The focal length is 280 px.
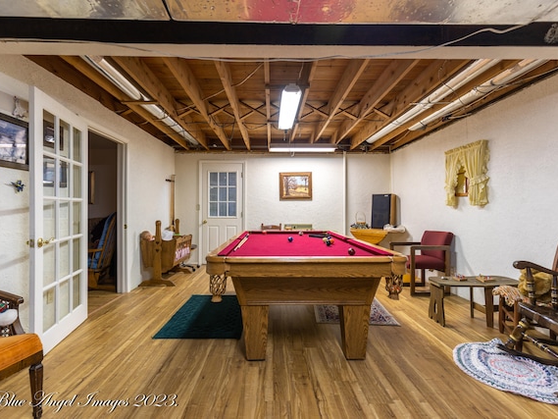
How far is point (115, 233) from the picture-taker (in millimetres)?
4266

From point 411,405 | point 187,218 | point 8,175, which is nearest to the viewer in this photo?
point 411,405

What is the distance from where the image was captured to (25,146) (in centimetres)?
218

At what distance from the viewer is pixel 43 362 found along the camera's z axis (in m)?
2.10

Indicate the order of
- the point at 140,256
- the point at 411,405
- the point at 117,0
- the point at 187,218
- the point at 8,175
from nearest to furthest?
1. the point at 117,0
2. the point at 411,405
3. the point at 8,175
4. the point at 140,256
5. the point at 187,218

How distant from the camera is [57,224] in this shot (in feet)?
7.76

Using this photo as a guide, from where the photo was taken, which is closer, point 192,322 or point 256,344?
point 256,344

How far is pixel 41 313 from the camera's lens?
6.82 feet

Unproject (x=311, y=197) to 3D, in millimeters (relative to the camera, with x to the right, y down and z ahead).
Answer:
(678, -249, 5888)

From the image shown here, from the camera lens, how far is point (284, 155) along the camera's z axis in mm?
5892

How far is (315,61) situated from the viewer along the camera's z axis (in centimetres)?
246

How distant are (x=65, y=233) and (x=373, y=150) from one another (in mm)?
5455

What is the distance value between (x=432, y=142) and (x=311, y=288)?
3594 mm

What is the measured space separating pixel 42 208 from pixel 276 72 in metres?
2.46

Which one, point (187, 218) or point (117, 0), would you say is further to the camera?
point (187, 218)

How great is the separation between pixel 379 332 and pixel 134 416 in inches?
84.0

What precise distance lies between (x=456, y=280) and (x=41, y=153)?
4.02m

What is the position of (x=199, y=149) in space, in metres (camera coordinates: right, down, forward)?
(-1.68, -1.26, 5.76)

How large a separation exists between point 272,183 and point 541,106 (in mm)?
4165

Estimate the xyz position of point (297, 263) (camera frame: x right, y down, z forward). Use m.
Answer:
(0.13, 0.37, 1.91)

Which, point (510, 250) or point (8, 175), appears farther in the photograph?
point (510, 250)

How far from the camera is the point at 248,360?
215 centimetres

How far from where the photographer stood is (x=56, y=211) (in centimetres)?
236
